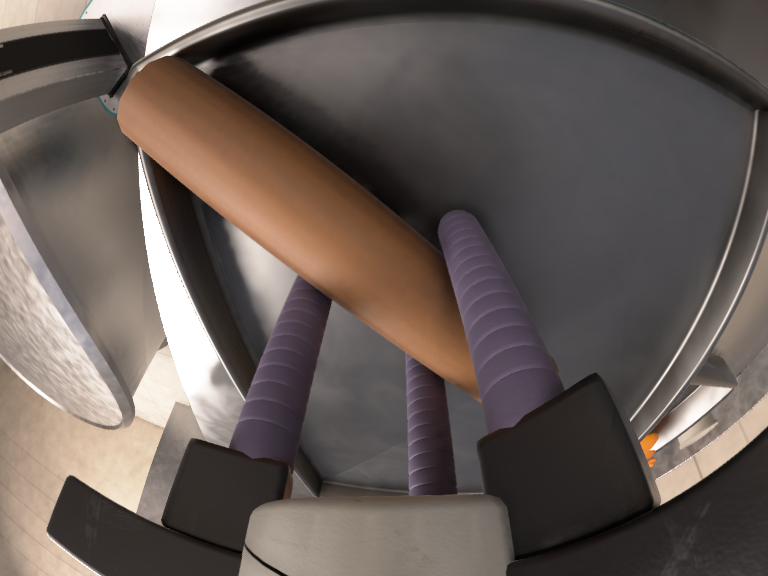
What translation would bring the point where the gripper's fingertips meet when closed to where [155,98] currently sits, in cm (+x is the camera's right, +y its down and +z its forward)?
(-8.2, -5.7, -7.3)

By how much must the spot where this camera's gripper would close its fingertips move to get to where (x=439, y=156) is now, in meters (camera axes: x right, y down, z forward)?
(0.014, -0.045, -0.031)

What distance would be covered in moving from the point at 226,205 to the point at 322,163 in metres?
0.033

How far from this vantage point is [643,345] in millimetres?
146

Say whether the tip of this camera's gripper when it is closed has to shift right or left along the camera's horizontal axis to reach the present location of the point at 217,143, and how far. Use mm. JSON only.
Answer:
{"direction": "left", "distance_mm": 57}

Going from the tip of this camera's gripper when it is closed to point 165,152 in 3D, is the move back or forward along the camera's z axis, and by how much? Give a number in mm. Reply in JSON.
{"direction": "back", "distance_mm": 64}

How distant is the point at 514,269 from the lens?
0.133m

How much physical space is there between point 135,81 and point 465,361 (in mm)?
156

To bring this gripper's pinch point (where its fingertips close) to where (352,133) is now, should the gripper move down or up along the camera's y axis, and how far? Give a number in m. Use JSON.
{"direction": "up", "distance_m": 0.055}

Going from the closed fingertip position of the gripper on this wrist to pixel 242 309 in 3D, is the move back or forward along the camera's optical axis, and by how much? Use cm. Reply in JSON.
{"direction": "forward", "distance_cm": 3.0}

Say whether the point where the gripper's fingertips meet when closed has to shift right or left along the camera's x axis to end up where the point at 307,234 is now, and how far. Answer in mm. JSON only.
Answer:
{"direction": "left", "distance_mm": 29}

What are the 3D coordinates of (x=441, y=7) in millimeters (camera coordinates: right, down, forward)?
(20, -95, 72)

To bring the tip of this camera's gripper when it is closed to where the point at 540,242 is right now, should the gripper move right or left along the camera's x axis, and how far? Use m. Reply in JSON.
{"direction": "right", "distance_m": 0.062}

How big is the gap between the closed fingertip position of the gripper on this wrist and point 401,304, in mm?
46

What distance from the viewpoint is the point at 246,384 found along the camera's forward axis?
184mm

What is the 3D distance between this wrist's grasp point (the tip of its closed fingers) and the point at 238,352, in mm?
115

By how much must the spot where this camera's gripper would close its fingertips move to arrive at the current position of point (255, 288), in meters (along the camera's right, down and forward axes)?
(-0.078, 0.006, 0.019)

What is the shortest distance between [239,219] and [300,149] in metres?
0.029

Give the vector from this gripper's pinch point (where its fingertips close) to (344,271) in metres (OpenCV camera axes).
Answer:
(-0.019, 0.001, -0.050)

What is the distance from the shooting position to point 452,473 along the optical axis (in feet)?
0.297
